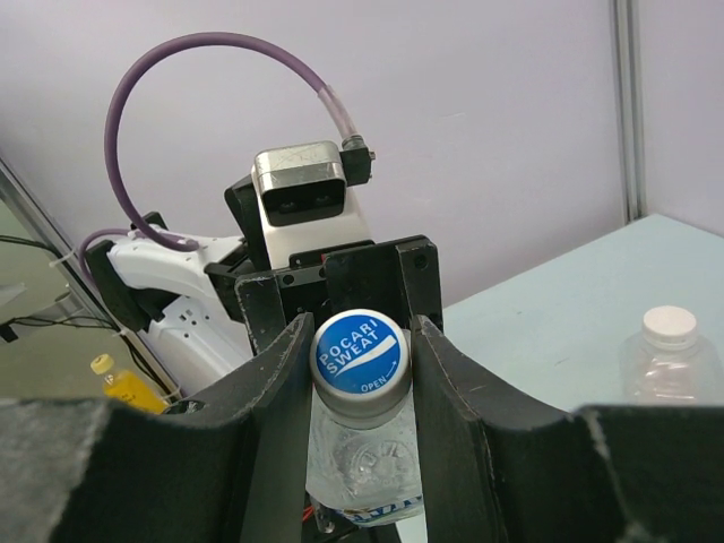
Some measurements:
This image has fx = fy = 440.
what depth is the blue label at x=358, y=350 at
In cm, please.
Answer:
13 cm
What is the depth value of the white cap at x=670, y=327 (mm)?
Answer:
365 mm
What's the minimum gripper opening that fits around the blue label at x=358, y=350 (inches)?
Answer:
1 in
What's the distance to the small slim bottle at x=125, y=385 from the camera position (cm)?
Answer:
71 cm
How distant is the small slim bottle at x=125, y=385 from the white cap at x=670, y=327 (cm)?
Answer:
75 cm
